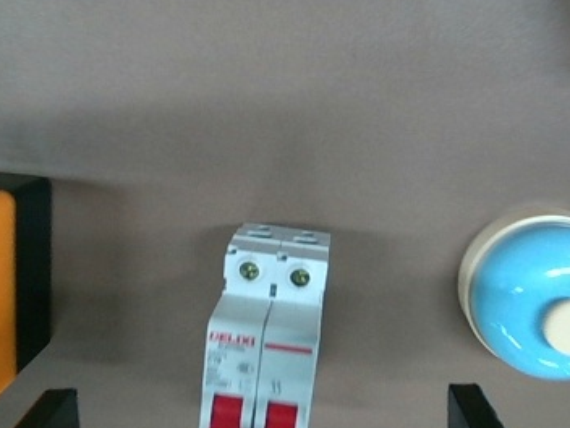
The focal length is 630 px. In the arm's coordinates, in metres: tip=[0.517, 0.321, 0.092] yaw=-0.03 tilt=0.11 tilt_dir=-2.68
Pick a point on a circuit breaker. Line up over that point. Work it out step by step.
Circuit breaker: pixel (264, 342)
Where the gripper would land: (279, 341)
Offset right in the picture ~ -0.005 m
Offset up in the picture ~ -0.001 m
Picture right, in the arm's axes = (cos(yaw), sin(yaw)) = (cos(-0.03), sin(-0.03)) = (1.000, -0.030)
Picture up, in the arm's axes = (-sin(yaw), cos(yaw)) = (0.030, 1.000)
Move = offset right * picture right + offset up * picture up = -0.005 * (1.000, -0.030) + (-0.001) * (0.030, 1.000) = (-0.005, -0.001) m
Goal = tip + move = (0.517, 0.321) + (-0.005, -0.001) = (0.512, 0.320) m
Length of the move = sqrt((-0.005)**2 + (-0.001)**2) = 0.005 m
Already lined up (within 0.02 m)? 0.005 < 0.02, so yes
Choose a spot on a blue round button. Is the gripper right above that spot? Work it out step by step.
Blue round button: pixel (548, 300)
Where the gripper would land: (279, 341)
Offset right in the picture ~ 0.090 m
Offset up in the picture ~ 0.004 m
Picture right, in the arm's axes = (cos(yaw), sin(yaw)) = (cos(-0.03), sin(-0.03)) = (1.000, -0.030)
Picture up, in the arm's axes = (-sin(yaw), cos(yaw)) = (0.030, 1.000)
Move = offset right * picture right + offset up * picture up = 0.090 * (1.000, -0.030) + 0.004 * (0.030, 1.000) = (0.090, 0.001) m
Goal = tip + move = (0.517, 0.321) + (0.090, 0.001) = (0.607, 0.322) m
Length of the move = sqrt(0.090**2 + 0.001**2) = 0.090 m
Lined up (within 0.02 m)? 0.090 >= 0.02, so no
